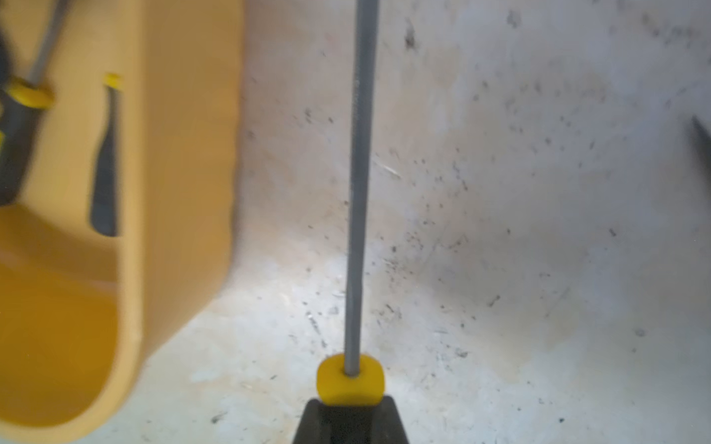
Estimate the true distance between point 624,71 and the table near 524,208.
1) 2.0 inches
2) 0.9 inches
1) 2.0 inches
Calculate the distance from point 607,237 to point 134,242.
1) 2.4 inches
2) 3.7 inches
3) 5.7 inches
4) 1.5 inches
3) 5.7 inches
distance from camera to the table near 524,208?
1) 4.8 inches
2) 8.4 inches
1) 4.8 inches
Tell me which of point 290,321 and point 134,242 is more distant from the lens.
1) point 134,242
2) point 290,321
2) point 290,321
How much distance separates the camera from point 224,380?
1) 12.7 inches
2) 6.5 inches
2) 6.5 inches
